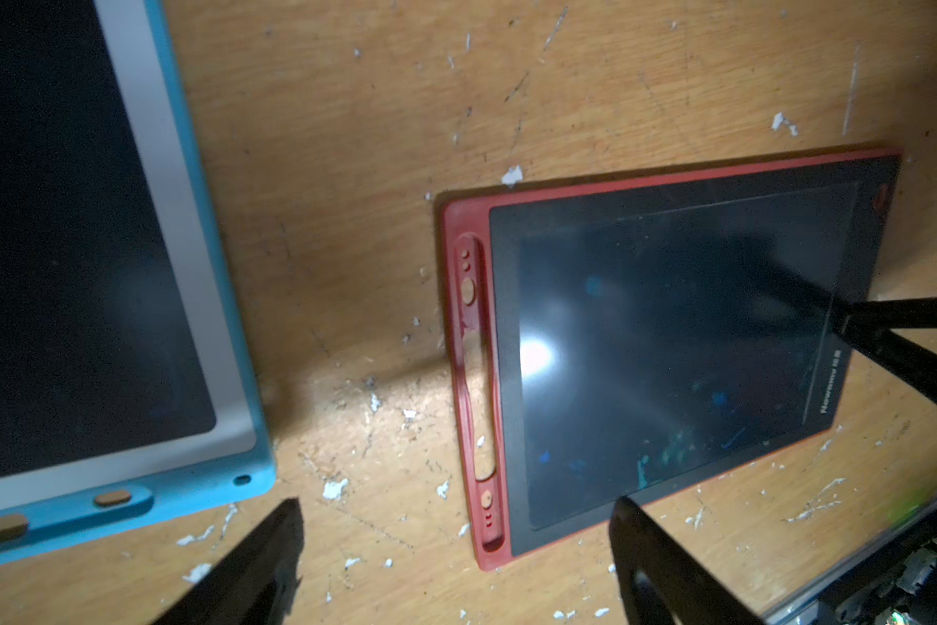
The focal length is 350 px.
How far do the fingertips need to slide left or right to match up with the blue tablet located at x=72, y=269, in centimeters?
left: 9.1 cm
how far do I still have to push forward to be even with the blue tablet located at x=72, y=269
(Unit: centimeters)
1.8 cm
